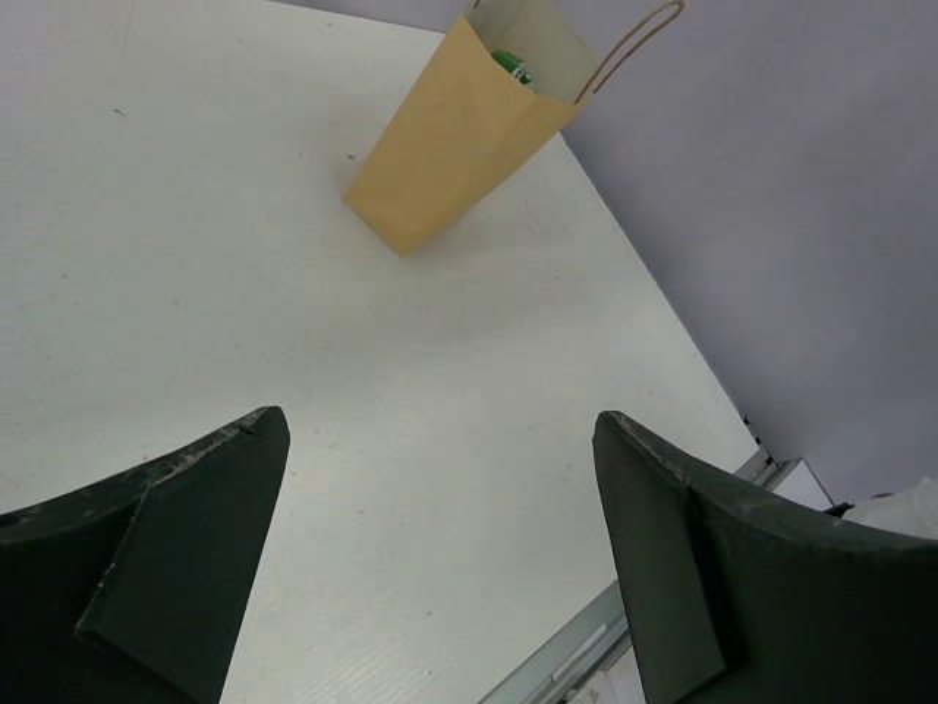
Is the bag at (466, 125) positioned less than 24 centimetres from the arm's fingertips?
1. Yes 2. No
2.
